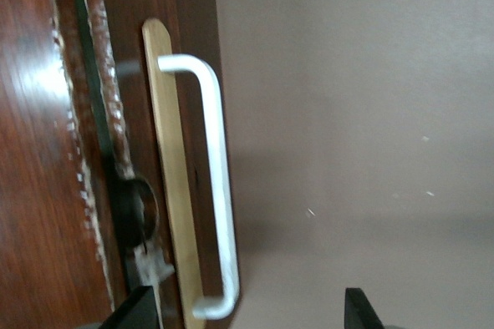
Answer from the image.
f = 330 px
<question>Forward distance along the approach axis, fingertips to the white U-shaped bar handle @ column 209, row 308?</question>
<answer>Roughly 4.9 cm ahead of the tips.</answer>
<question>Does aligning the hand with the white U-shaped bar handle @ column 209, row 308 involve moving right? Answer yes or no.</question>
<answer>no</answer>
